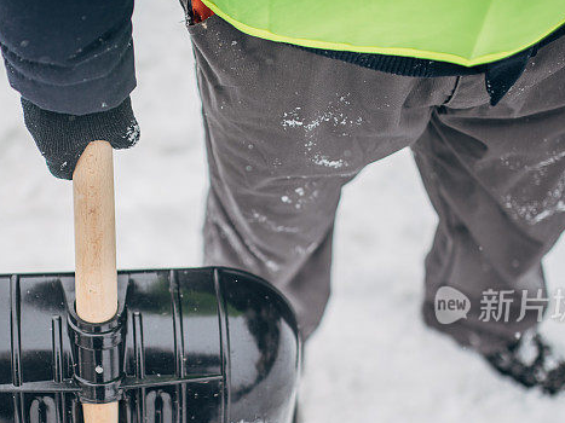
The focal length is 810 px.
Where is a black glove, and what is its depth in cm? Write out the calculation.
Location: (78, 133)
Opposite edges: (34, 139), (137, 126)
Span in pixels = √((137 − 34)² + (139 − 126)²) = 104 px
Actual span ≈ 9.8 cm
Depth = focal length × actual span ÷ span in pixels = 810 × 9.8 ÷ 104 = 76.3 cm
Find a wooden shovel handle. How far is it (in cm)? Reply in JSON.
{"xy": [96, 276], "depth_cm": 83.5}
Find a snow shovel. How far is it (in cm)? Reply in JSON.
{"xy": [98, 392], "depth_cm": 87.4}
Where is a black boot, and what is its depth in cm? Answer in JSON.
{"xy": [534, 364], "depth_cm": 132.7}
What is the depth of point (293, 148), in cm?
90.8
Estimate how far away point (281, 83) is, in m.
0.843
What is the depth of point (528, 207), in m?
1.048
